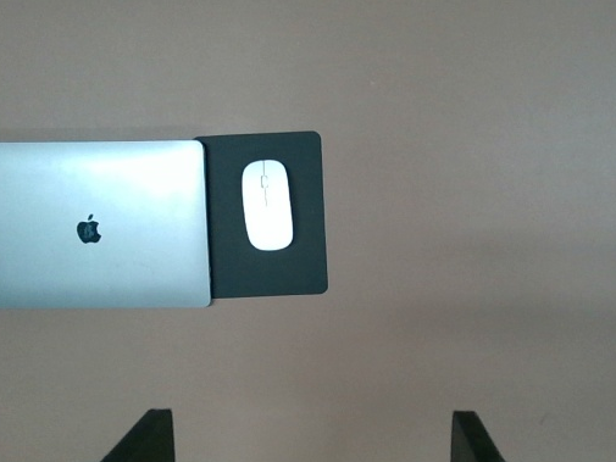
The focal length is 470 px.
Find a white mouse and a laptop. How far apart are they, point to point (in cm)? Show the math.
White mouse: at (266, 181), depth: about 59.9 cm
Laptop: at (82, 223), depth: about 60.0 cm
Difference across the image: about 24.2 cm
Depth difference = 60.0 - 59.9 = 0.1 cm
Distance = sqrt(difference across the image^2 + depth difference^2) = sqrt(24.2^2 + 0.1^2) = 24.2 cm
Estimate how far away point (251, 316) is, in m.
0.627
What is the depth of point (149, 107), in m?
0.589
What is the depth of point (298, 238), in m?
0.614
